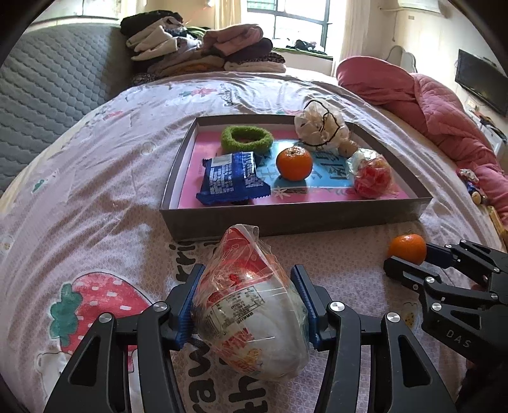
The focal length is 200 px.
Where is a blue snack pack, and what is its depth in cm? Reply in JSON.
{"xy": [232, 178], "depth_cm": 17.4}
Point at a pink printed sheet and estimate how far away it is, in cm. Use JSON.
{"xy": [95, 190], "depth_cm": 19.5}
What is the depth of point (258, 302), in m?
0.068
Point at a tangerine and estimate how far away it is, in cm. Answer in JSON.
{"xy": [294, 164], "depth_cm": 19.4}
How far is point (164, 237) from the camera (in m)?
0.162
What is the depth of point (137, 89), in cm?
61.3
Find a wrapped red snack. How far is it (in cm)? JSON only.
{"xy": [371, 174], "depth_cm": 17.0}
